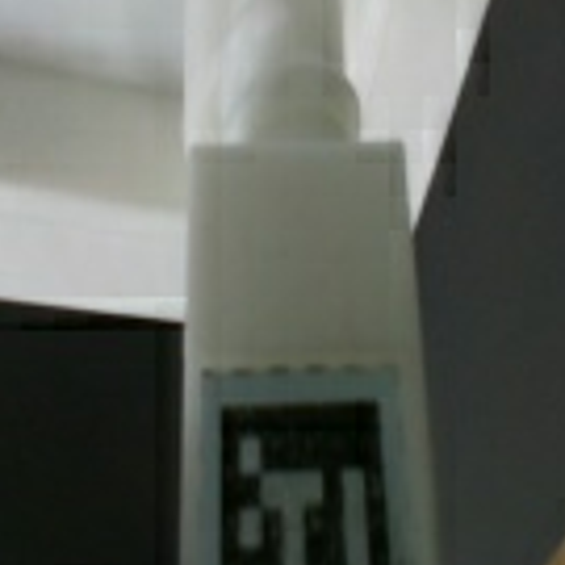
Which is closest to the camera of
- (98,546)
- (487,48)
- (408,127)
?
(408,127)

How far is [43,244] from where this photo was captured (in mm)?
169

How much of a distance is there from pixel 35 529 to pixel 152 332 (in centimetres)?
10.4

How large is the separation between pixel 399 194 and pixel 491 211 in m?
0.142

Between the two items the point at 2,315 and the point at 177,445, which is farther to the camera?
the point at 177,445

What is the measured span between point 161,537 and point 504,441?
6.19 inches

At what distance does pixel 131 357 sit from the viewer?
0.794 ft

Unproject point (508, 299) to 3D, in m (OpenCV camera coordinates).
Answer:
(0.082, 0.003, 0.243)

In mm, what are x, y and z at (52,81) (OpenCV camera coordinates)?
(-61, -30, 174)

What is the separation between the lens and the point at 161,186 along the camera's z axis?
0.169 meters

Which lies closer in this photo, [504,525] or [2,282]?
[2,282]

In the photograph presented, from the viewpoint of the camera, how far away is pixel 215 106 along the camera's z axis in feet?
0.477

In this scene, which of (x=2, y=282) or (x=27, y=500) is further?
(x=27, y=500)

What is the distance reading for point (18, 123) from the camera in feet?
0.546

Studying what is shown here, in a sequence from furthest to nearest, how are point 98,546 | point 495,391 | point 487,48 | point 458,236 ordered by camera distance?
point 98,546, point 495,391, point 458,236, point 487,48

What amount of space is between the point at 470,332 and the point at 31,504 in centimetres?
19.0

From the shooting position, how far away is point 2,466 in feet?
0.889

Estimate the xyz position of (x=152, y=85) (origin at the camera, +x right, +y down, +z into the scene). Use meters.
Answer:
(-0.035, -0.030, 0.179)

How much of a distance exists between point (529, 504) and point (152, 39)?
0.232m

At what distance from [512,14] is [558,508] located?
0.187 meters

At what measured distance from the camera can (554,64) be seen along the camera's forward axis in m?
0.194

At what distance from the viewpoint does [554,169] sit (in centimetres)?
21.4

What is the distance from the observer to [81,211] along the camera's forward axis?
6.47 inches
